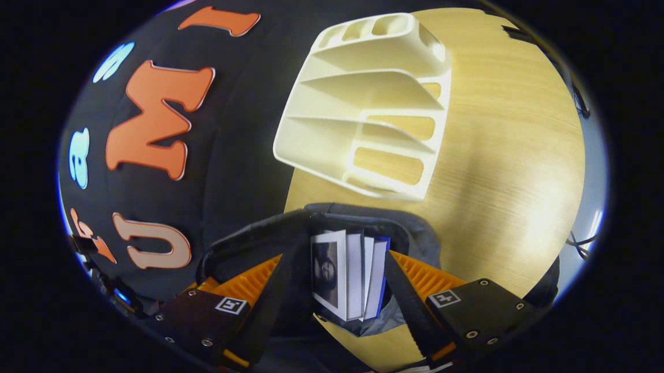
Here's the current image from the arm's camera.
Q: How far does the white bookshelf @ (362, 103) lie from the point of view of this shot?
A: It's roughly 376 millimeters from the lens.
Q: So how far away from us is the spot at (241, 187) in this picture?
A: Around 561 millimeters.
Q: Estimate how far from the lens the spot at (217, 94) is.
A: It's about 397 millimeters away.
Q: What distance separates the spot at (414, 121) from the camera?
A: Approximately 316 millimeters.
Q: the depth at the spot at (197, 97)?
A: 357 millimeters or so.
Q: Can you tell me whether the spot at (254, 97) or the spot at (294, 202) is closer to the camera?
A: Closer: the spot at (254, 97)
